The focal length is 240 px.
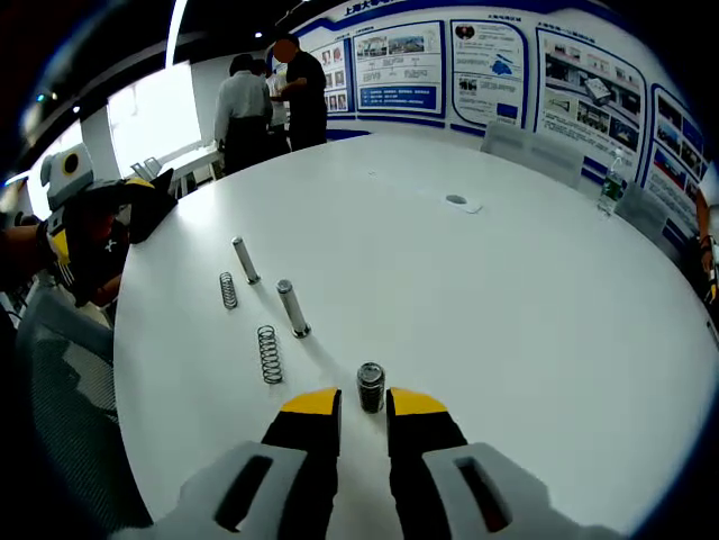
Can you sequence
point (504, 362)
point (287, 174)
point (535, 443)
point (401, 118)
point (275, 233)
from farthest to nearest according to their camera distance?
point (401, 118) → point (287, 174) → point (275, 233) → point (504, 362) → point (535, 443)

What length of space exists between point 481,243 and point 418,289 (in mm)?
133

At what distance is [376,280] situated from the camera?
0.810ft

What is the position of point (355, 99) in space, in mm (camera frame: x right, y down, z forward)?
(-108, -2192, 2311)

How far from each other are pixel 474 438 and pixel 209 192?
0.764 m

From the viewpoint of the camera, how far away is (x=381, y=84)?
195.6 centimetres

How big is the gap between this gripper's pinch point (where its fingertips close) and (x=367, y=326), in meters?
0.081

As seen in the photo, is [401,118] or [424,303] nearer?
[424,303]

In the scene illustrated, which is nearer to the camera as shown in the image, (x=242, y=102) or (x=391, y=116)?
(x=242, y=102)

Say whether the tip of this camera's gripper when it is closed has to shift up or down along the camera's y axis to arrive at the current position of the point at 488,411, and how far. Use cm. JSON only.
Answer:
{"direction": "down", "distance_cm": 3.7}

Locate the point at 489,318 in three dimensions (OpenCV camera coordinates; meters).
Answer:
(0.119, 0.039, 0.201)

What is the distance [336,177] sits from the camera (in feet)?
1.658

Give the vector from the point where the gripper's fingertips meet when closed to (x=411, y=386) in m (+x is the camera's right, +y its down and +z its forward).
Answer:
(0.031, 0.019, 0.036)

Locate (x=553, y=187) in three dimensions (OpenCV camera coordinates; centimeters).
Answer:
(59.9, -28.8, 53.2)

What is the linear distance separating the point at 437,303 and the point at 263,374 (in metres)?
0.169

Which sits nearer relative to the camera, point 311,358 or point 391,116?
point 311,358

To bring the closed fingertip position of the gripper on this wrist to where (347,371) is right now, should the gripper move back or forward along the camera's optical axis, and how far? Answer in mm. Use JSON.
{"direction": "forward", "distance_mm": 47}

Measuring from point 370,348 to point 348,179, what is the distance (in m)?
0.408

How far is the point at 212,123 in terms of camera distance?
3018 mm

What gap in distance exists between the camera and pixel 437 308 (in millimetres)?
215

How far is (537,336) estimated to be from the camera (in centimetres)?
17.9

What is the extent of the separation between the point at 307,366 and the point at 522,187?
2.075 ft

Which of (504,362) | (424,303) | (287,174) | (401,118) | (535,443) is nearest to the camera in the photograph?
(535,443)

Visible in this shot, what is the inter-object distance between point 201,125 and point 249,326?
15.859 ft

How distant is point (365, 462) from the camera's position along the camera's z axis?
12.0 centimetres

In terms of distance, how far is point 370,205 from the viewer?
0.381 metres

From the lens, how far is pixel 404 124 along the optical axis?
6.928ft
